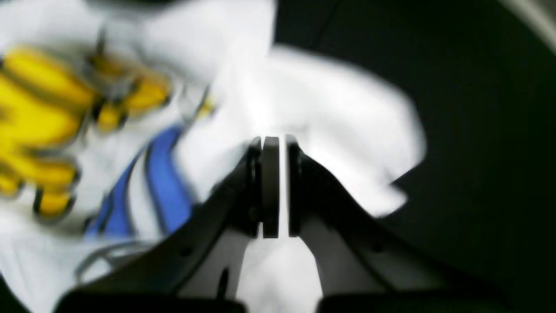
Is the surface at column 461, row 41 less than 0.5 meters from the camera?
yes

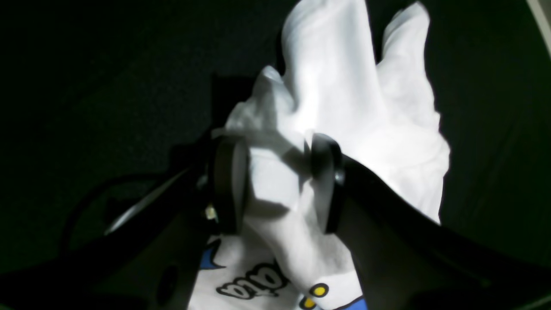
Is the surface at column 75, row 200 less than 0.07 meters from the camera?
no

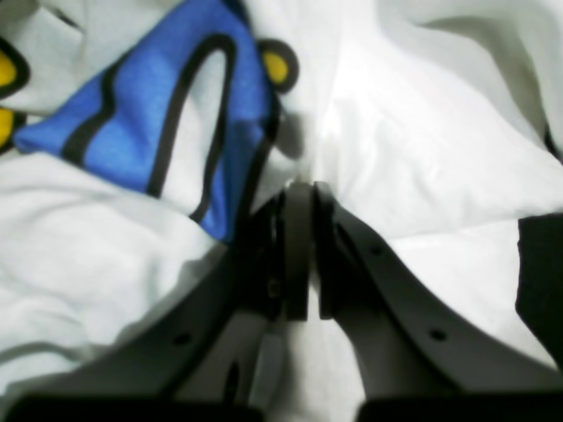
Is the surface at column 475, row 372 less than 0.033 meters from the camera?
no

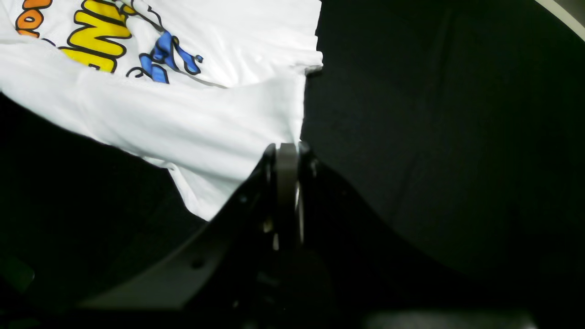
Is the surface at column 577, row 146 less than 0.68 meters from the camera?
yes

